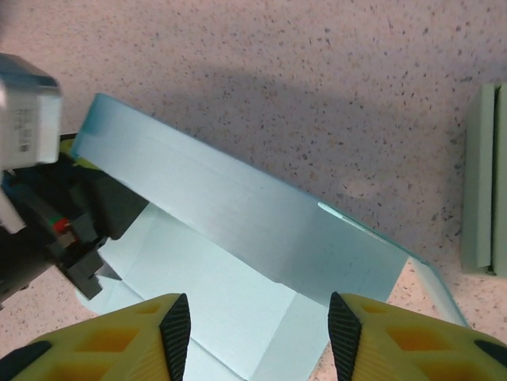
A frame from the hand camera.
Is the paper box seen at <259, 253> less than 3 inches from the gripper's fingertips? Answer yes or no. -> yes
